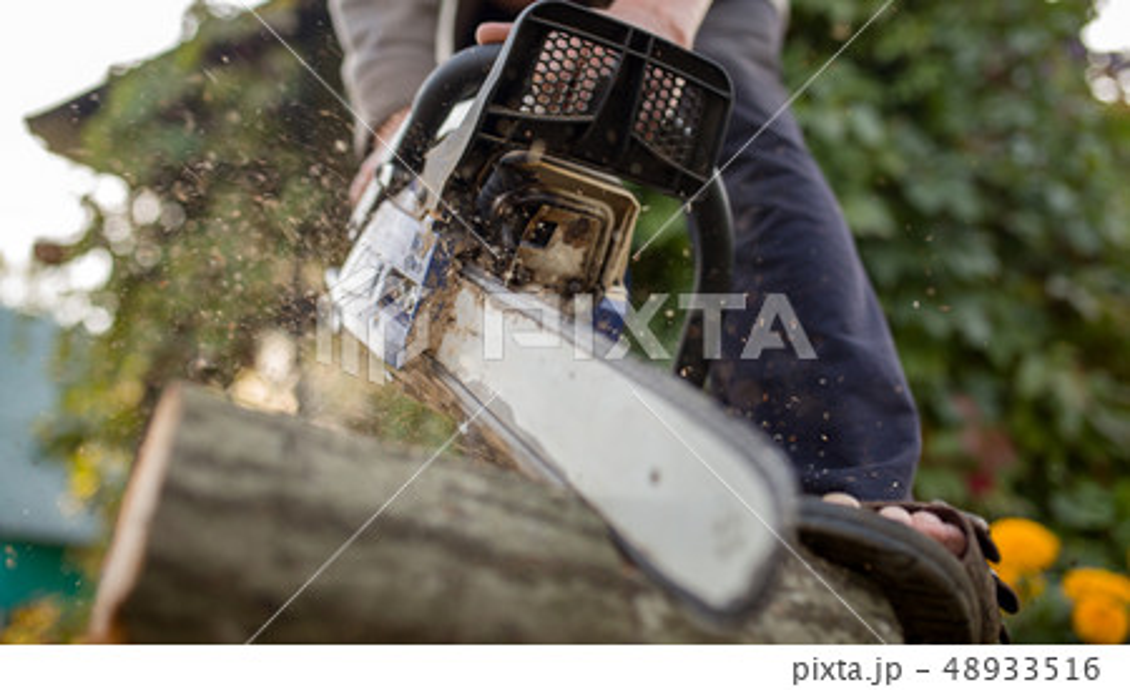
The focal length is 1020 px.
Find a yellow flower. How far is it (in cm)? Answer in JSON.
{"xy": [1023, 548], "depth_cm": 91.1}
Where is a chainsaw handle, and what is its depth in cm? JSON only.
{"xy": [699, 217], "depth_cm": 71.4}
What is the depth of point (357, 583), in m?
0.381
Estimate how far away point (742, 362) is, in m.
0.865
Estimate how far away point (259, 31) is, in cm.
127.3
